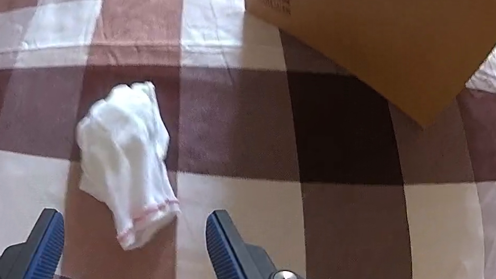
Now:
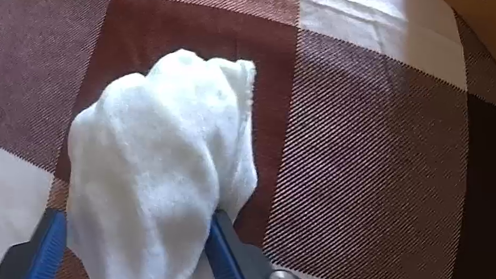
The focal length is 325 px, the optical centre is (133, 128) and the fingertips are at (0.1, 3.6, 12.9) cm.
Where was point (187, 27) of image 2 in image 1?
[126, 76]
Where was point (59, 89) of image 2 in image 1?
[65, 119]
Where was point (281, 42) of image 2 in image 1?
[172, 75]
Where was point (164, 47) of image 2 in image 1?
[115, 85]
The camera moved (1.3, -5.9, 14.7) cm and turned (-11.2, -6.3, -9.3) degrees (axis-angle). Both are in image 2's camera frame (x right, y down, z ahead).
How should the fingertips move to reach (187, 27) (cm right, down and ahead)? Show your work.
Same point in image 1: (126, 76)
Lens distortion: too large to triangulate
Estimated depth ≈ 15.3 cm
Right of the camera ≈ 2.6 cm
Down from the camera ≈ -5.0 cm
Offset = (right, down, depth) − fingertips = (2.6, -5.0, 15.3) − (0.1, 3.6, 12.9) = (2.5, -8.6, 2.4) cm
Would closing now pinch that exact spot? no
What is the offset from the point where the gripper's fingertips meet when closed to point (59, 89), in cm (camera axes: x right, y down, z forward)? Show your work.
Same point in image 1: (65, 119)
Lens distortion: small
Corrected for the turn = (65, 119) rotated by (11.2, 6.3, 9.3) degrees = (108, 47)
Parallax in x = 108 − 59 = 49 px
Pixels from centre = 108 − 133 = -25 px
Depth = (focal length × move right − pixels from centre × move ahead) ÷ parallax = (325 × 1.3 − (-25) × 14.7) ÷ 49 = (422.5 − (-367.5)) ÷ 49 = 790 ÷ 49 = 16.1 cm
Right of the camera ≈ -3.8 cm
Down from the camera ≈ -2.0 cm
Offset = (right, down, depth) − fingertips = (-3.8, -2.0, 16.1) − (0.1, 3.6, 12.9) = (-3.9, -5.6, 3.2) cm
Would closing now pinch that exact spot? no
